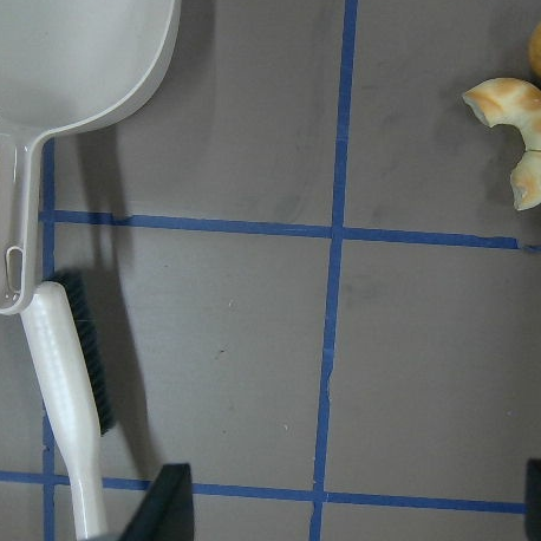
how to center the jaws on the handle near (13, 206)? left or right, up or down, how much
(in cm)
left by 23 cm, then up by 8 cm

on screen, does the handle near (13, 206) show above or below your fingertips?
above

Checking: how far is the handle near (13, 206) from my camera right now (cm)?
39 cm

